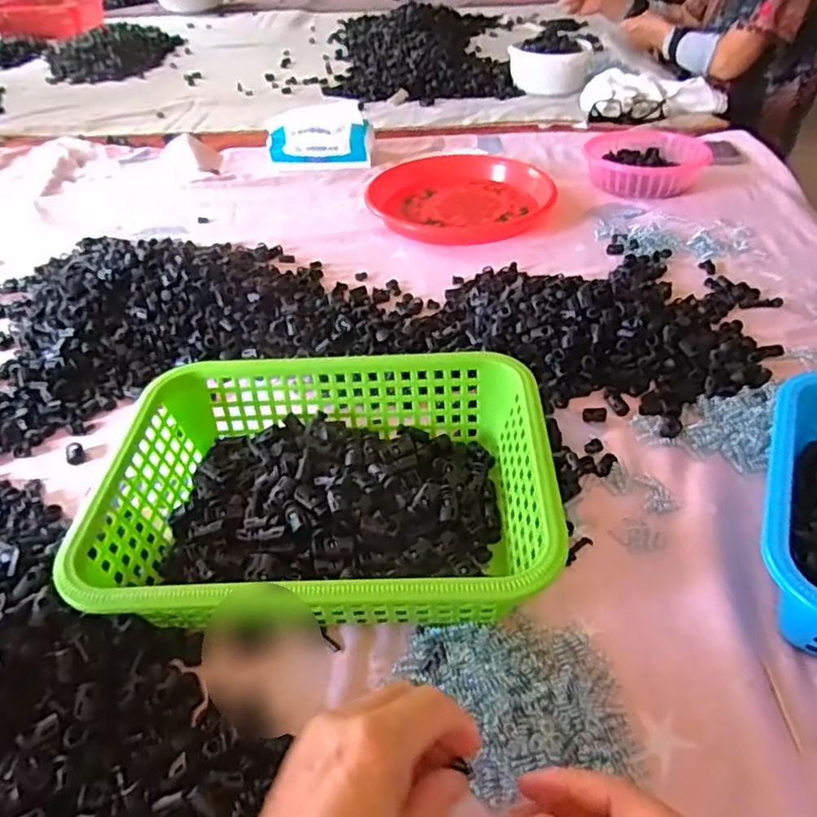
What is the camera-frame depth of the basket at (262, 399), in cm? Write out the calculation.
Edges: (56, 553), (568, 546)
Physical span across the view ~ 36.3 cm
Span in pixels = sqrt((568 - 56)**2 + (553 - 546)**2) = 512 px
Focal length ~ 630 px
Depth = focal length * physical span / span in pixels = 630 * 36.3 / 512 = 44.7 cm
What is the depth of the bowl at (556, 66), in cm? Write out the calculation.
Edges: (509, 63), (594, 55)
Physical span across the view ~ 17.4 cm
Span in pixels = sqrt((594 - 509)**2 + (63 - 55)**2) = 85 px
Depth = focal length * physical span / span in pixels = 630 * 17.4 / 85 = 129.0 cm
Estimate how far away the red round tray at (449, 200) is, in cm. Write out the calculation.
Edges: (364, 199), (557, 199)
Physical span across the view ~ 27.2 cm
Span in pixels = 557 - 364 = 193 px
Depth = focal length * physical span / span in pixels = 630 * 27.2 / 193 = 88.8 cm
